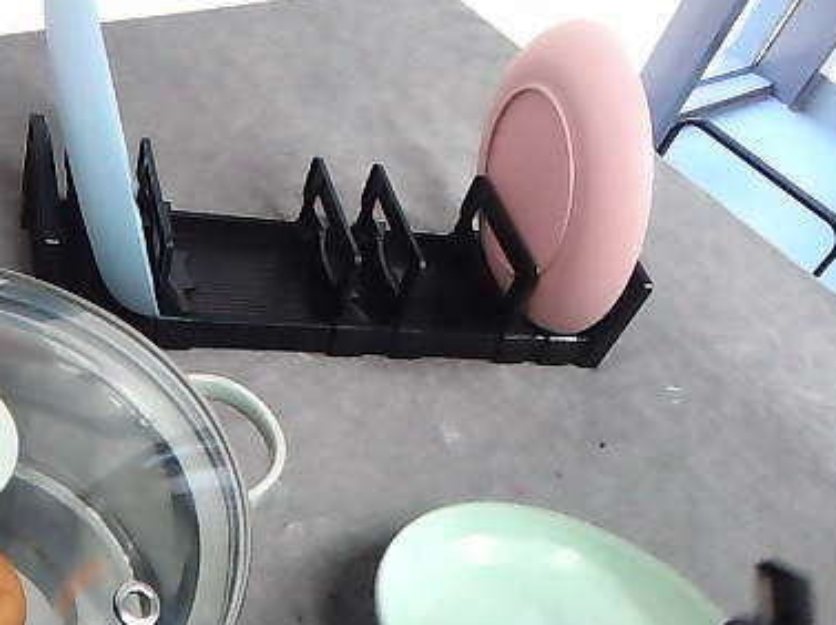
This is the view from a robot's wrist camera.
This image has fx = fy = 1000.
<question>What's the distance to the rack at (318,282) from the camera position?</question>
<answer>70.1cm</answer>
<question>Whats the length of the pink plate at (568,162)</question>
<answer>17.5cm</answer>
<question>The pink plate at (568,162) from the rack at (318,282), distance?</question>
<answer>18.4cm</answer>
